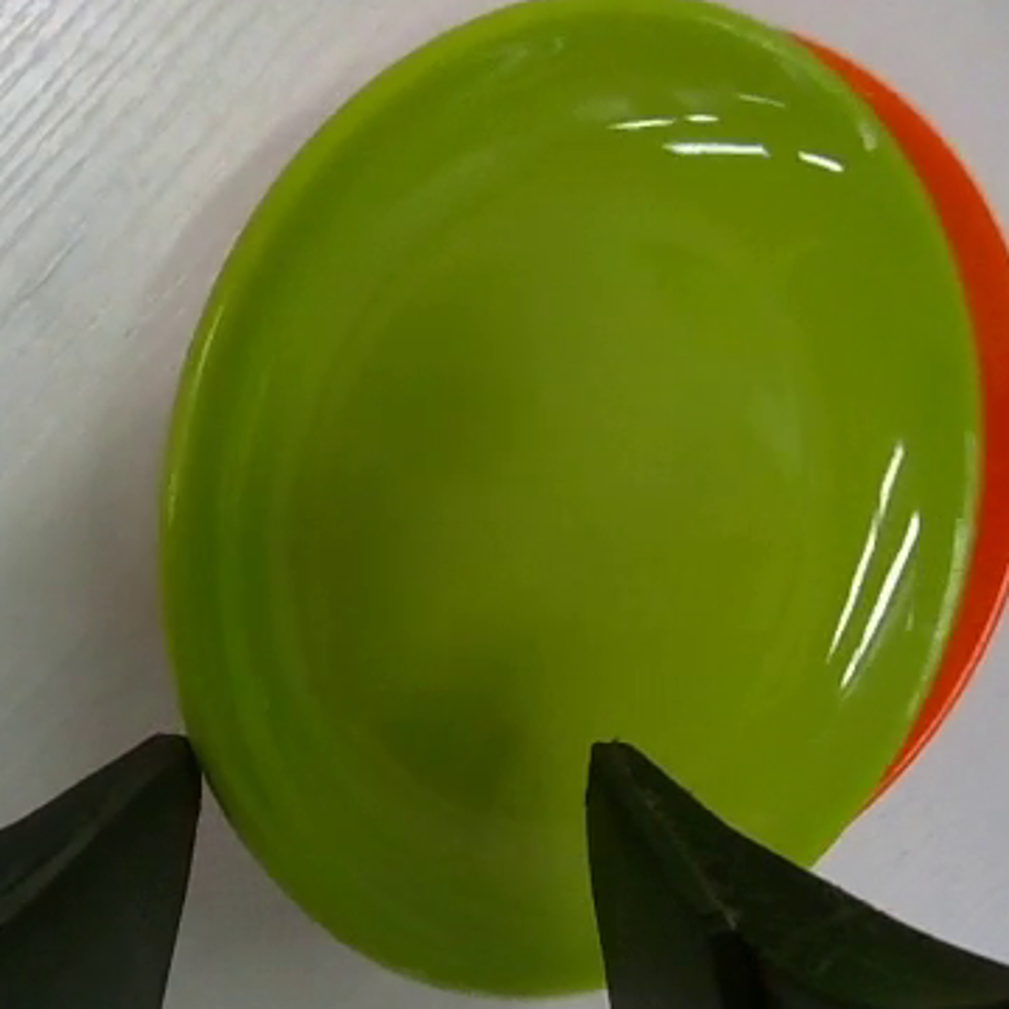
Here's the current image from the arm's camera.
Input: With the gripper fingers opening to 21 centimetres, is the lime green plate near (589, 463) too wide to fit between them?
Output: No.
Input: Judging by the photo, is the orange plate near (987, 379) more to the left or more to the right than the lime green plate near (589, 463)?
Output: Right.
